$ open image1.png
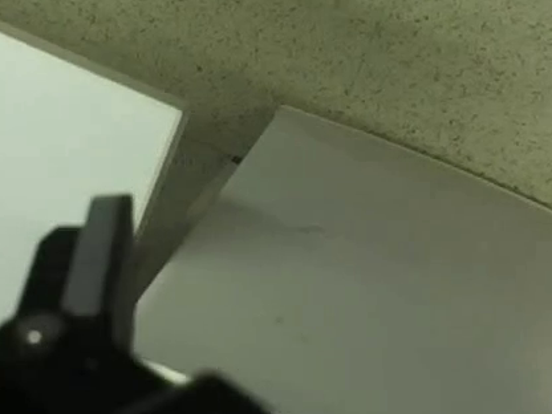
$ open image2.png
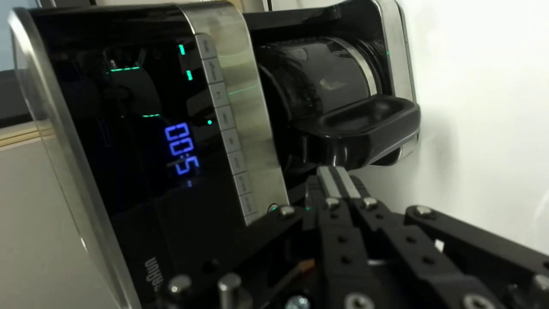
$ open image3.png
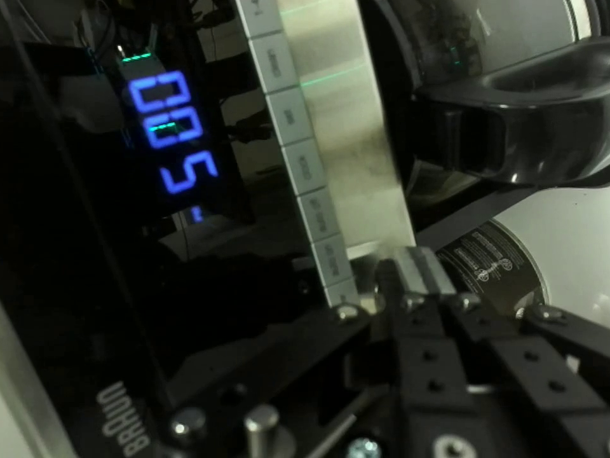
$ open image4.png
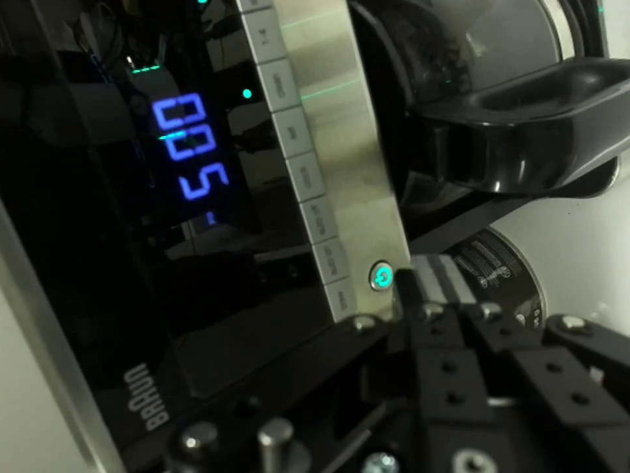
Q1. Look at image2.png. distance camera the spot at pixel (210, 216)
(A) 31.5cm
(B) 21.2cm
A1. B

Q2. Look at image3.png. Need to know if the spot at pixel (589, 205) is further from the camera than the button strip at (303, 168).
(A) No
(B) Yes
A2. B

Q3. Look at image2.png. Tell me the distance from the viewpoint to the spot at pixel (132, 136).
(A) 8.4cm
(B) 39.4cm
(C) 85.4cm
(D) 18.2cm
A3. D

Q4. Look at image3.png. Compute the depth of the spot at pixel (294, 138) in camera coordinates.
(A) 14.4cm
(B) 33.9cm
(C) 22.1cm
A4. A

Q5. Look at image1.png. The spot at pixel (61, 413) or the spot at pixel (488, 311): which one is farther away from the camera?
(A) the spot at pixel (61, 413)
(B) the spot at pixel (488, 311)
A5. B

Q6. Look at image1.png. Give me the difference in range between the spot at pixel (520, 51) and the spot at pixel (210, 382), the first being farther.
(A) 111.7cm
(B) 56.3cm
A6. A

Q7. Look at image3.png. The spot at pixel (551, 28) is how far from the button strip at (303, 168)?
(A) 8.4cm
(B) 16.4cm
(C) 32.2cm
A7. B

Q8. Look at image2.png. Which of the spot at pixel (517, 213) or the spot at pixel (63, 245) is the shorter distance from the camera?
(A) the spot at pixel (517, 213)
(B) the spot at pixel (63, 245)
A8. A

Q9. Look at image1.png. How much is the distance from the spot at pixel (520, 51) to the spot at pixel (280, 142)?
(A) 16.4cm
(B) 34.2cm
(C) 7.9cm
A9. B

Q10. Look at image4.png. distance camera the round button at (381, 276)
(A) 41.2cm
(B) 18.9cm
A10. B

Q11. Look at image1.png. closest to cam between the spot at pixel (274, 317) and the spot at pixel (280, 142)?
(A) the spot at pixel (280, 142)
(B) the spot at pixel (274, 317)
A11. B

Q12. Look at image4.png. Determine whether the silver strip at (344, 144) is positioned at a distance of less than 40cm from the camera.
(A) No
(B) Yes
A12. B

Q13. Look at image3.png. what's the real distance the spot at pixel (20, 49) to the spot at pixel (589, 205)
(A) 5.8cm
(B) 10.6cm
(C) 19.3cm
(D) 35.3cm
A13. D

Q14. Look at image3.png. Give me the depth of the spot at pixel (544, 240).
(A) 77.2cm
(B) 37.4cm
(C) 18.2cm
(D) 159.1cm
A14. B

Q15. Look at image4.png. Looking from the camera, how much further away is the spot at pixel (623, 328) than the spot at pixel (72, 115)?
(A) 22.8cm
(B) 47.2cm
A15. A

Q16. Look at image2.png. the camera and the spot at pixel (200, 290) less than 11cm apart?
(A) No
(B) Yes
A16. B

